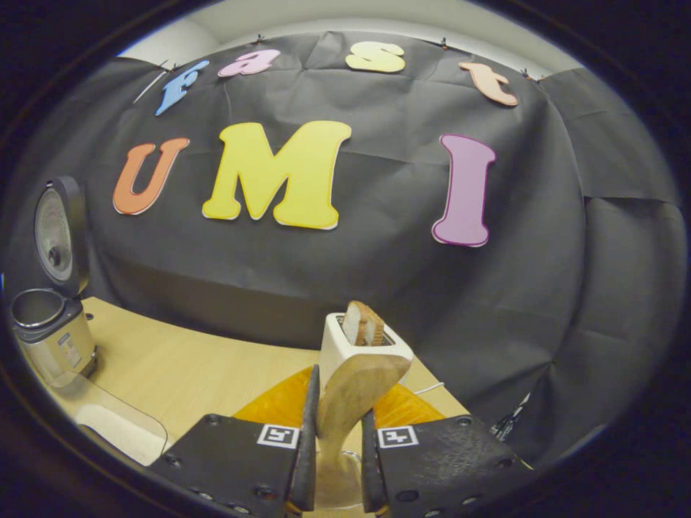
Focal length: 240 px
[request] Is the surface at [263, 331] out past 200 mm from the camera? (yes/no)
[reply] Yes.
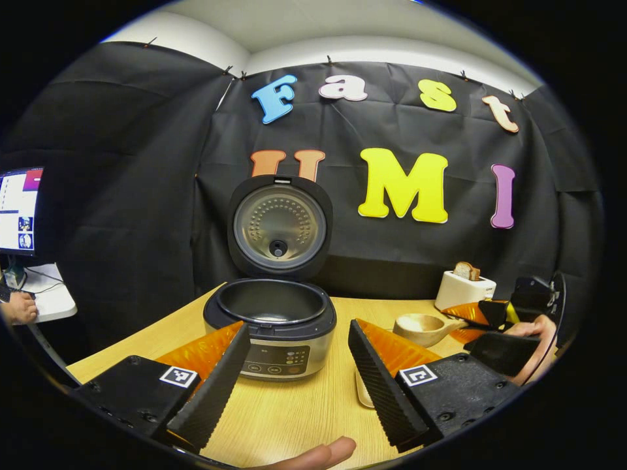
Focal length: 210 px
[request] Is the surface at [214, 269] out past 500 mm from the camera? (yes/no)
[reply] Yes.
